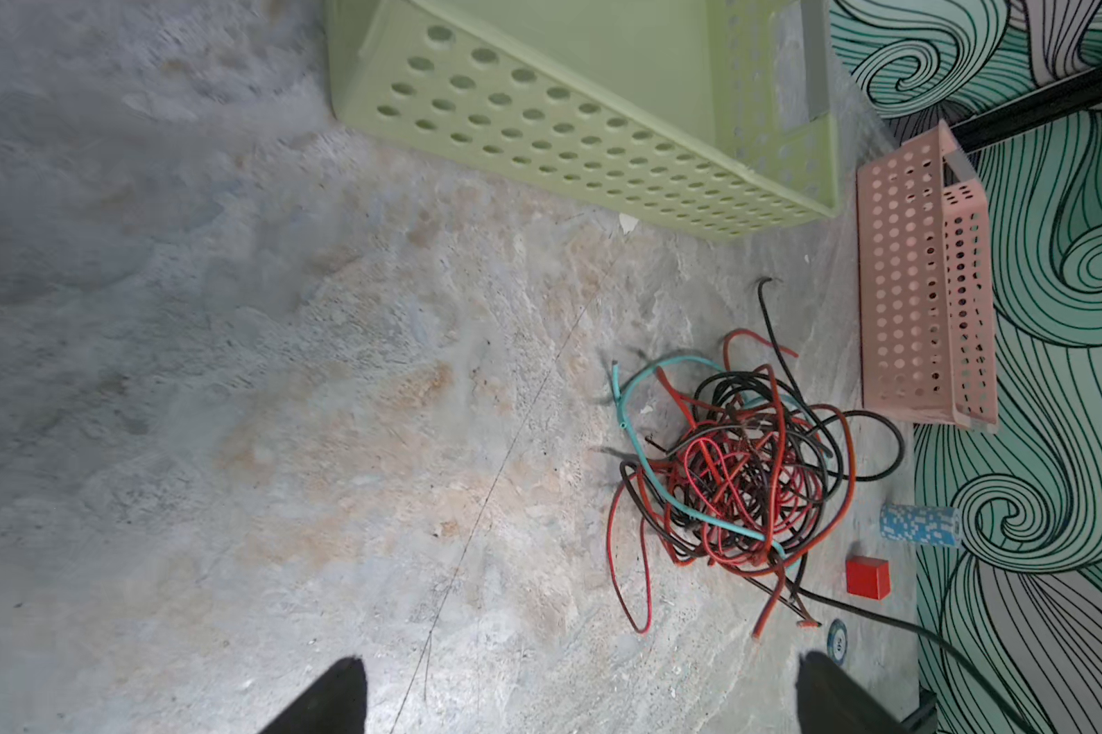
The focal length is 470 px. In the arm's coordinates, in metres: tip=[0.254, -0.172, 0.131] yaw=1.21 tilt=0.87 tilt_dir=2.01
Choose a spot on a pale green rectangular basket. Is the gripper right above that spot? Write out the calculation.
Pale green rectangular basket: at (600, 89)
Going straight down, the gripper lands at: (385, 566)
Gap right in the image: about 0.039 m
Gap up in the image: about 0.162 m
Image right, in the arm's axes = (cos(yaw), sin(yaw)) = (cos(1.21), sin(1.21)) = (0.353, 0.936)
Image up, in the arm's axes = (-sin(yaw), cos(yaw)) = (-0.936, 0.353)
Move = gap right * image right + gap up * image up = 0.039 * (0.353, 0.936) + 0.162 * (-0.936, 0.353) = (-0.138, 0.094) m
Target = tip + move = (0.254, -0.172) + (-0.138, 0.094) = (0.116, -0.078) m
Distance to move = sqrt((-0.138)^2 + 0.094^2) = 0.167 m
Lined up (within 0.02 m)? 0.167 >= 0.02, so no
